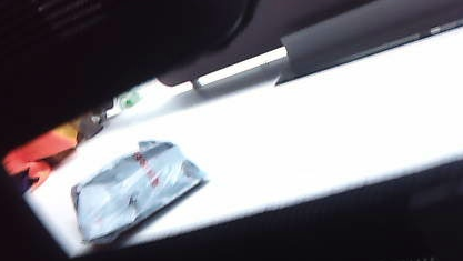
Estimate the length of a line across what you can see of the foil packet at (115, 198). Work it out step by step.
True size ≈ 20.7 cm
Edges: (78, 224), (182, 155)
Size in the image = √((182 - 78)² + (224 - 155)²) = 125 px
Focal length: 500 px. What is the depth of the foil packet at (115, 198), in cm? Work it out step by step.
Distance = focal length × true size / size in the image = 500 × 20.7 / 125 = 82.8 cm
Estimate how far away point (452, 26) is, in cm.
81.8
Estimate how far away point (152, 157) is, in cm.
92.1
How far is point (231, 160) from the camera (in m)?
0.848
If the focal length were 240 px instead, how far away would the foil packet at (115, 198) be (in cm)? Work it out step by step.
Distance = focal length × true size / size in the image = 240 × 20.7 / 125 = 39.7 cm
